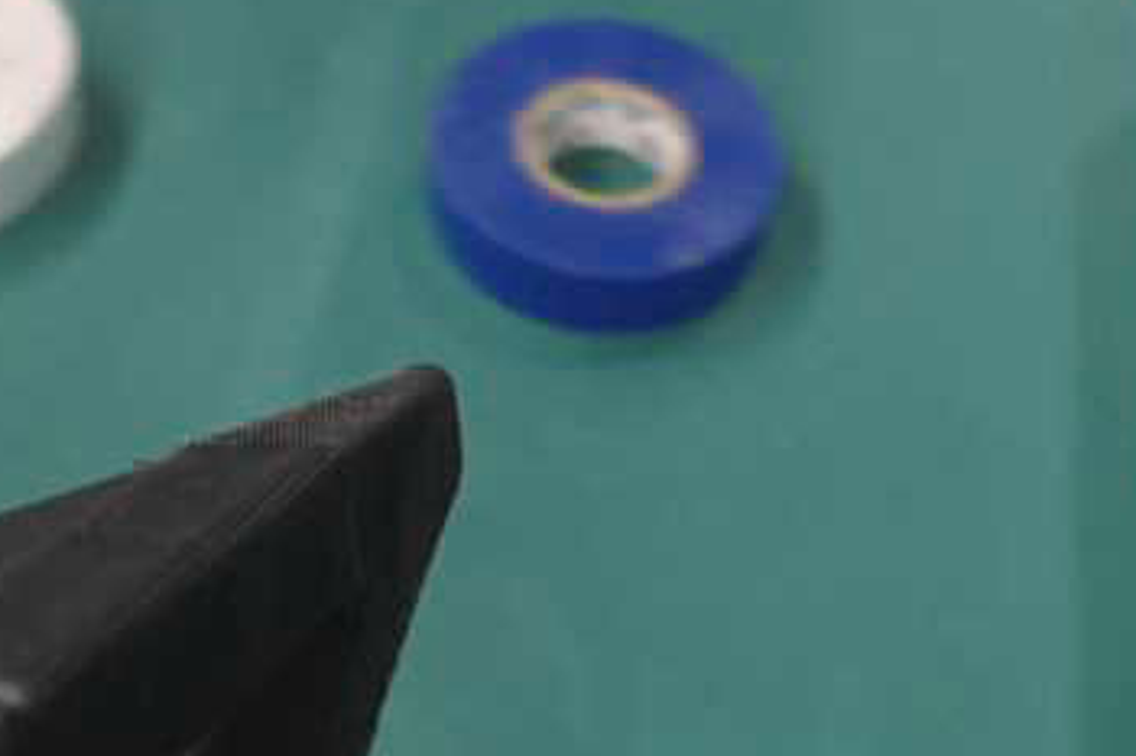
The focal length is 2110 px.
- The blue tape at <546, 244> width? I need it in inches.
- 2.8 inches.
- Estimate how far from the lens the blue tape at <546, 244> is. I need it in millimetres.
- 421 millimetres.
